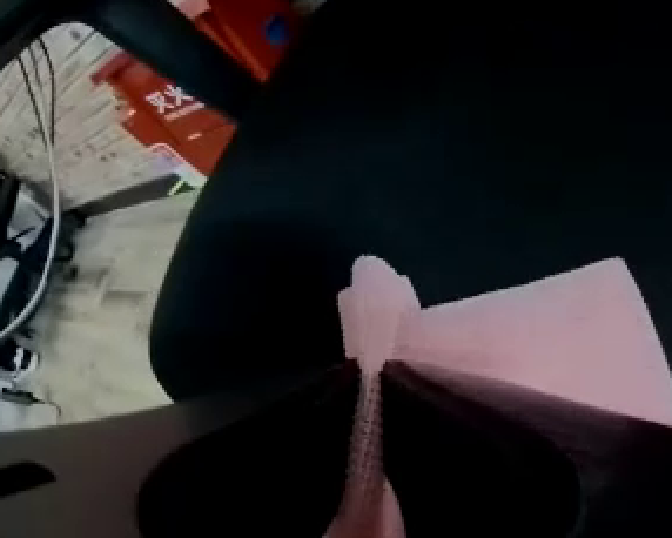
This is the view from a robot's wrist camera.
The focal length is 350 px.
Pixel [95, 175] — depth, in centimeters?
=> Depth: 139.5 cm.
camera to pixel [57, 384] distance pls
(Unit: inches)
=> The depth is 52.1 in.
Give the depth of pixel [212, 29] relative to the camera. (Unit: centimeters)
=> Somewhere near 43.3 cm.
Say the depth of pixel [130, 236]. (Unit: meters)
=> It's 1.449 m away.
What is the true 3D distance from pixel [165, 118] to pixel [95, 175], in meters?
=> approx 1.036 m
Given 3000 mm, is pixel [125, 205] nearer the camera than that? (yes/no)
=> Yes
